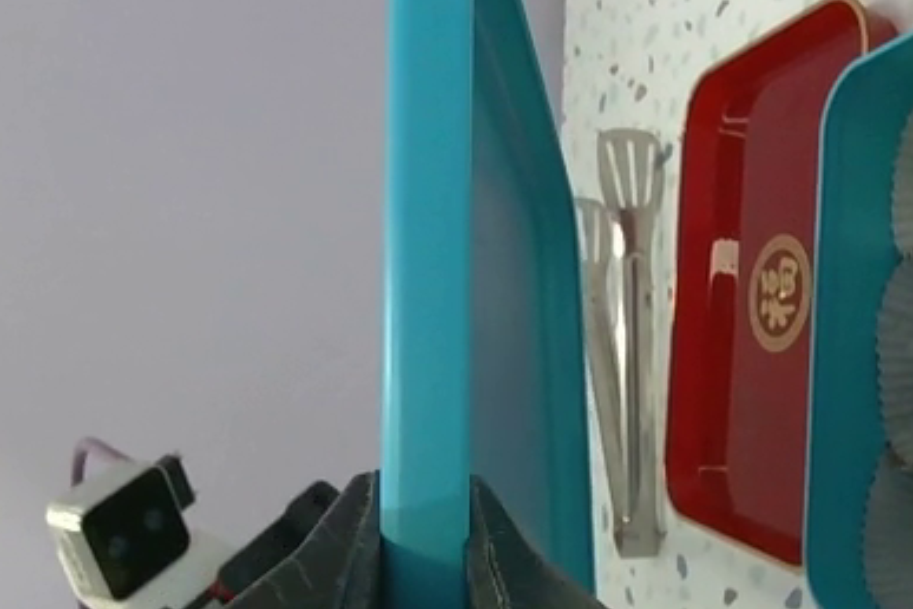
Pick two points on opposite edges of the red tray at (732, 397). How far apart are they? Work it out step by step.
Real span ≈ 24.9 cm
Edges: (710, 527), (801, 16)
Apparent span = √((801 - 710)² + (527 - 16)²) = 519 px
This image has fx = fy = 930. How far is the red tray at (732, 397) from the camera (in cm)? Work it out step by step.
Depth = focal length × real span / apparent span = 930 × 24.9 / 519 = 44.6 cm
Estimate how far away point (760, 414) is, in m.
0.459
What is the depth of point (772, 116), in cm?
45.8
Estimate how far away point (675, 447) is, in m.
0.522
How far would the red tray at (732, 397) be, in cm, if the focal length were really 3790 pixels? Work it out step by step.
Depth = focal length × real span / apparent span = 3790 × 24.9 / 519 = 181.8 cm
